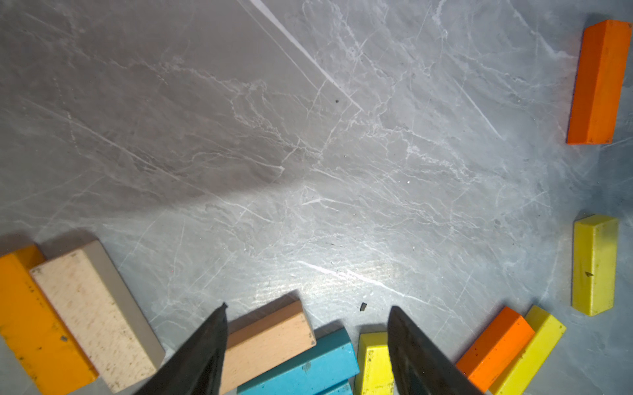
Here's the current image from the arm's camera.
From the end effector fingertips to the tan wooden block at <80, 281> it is 5.4 in.
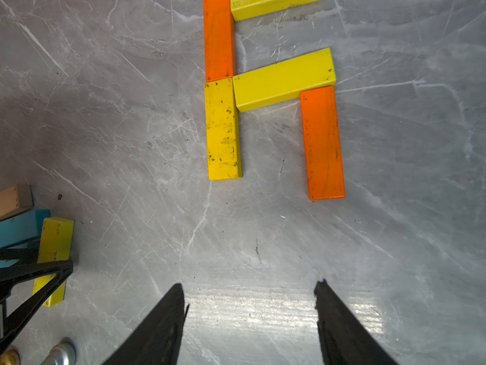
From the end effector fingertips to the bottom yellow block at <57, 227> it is 10.3 in.
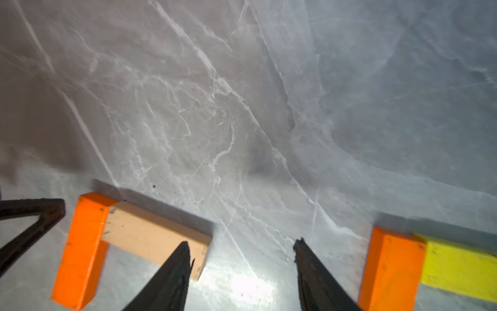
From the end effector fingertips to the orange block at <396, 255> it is 4.5 in.
